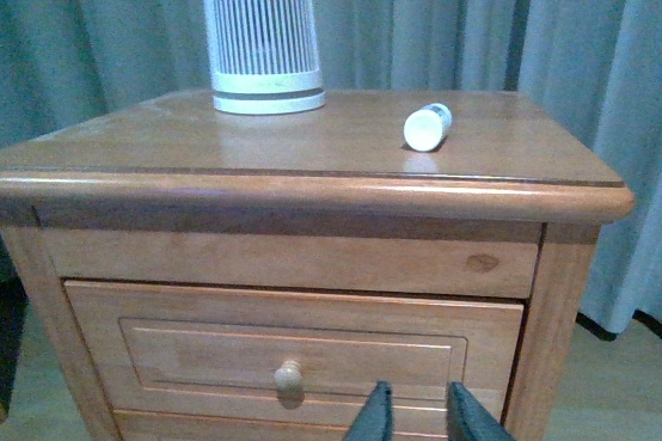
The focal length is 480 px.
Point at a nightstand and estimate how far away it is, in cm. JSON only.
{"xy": [294, 256], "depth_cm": 35.7}
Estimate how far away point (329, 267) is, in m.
0.360
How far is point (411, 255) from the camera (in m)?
0.348
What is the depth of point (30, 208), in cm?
35.3
